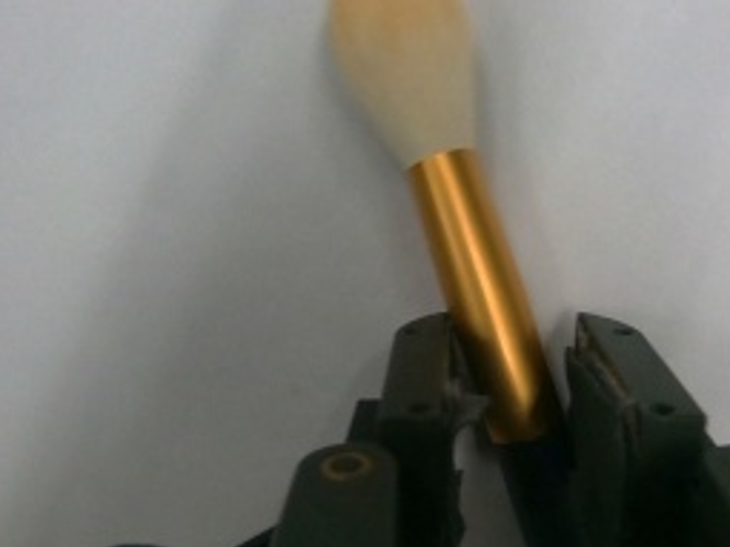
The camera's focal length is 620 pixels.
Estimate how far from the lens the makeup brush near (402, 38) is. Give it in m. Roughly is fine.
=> roughly 0.10 m
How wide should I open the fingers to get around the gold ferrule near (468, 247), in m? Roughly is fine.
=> roughly 0.01 m
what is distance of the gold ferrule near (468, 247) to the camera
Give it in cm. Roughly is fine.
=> roughly 9 cm
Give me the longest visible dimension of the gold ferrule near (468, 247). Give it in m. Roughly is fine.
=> roughly 0.04 m
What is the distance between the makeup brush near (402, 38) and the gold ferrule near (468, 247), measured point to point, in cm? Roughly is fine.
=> roughly 4 cm
